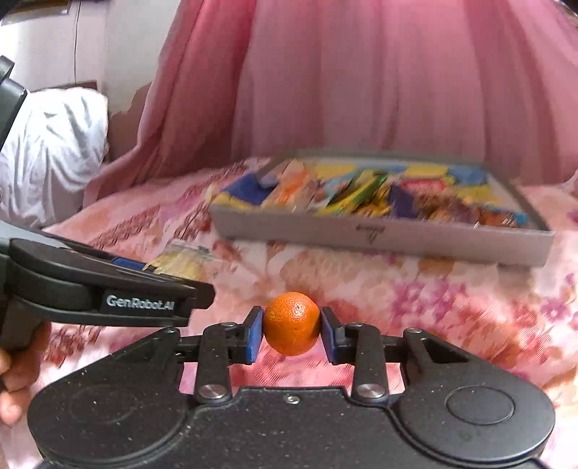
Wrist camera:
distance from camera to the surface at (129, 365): 61 millimetres.
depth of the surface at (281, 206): 271 millimetres.
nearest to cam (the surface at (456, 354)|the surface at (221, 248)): The surface at (456, 354).
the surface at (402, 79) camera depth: 449 millimetres.
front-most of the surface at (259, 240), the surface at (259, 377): The surface at (259, 377).
